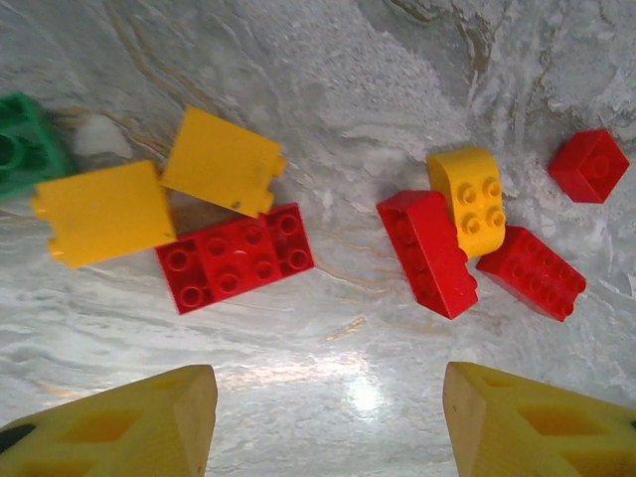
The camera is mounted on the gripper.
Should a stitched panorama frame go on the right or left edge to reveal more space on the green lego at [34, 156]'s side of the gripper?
left
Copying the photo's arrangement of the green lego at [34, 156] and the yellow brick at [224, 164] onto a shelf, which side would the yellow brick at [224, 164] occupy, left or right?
right
